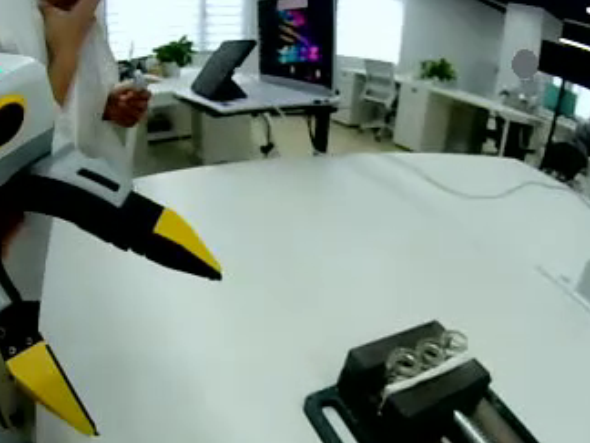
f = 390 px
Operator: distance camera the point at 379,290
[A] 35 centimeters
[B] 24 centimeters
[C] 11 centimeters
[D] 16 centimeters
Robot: A
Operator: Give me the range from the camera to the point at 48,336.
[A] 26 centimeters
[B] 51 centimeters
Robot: A
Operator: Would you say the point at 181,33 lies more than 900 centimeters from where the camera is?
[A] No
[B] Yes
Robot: A
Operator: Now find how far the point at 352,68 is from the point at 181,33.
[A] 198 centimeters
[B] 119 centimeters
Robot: A
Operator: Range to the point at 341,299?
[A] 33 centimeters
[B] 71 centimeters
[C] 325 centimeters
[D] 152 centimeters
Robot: A
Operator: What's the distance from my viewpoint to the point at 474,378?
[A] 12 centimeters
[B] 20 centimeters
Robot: B
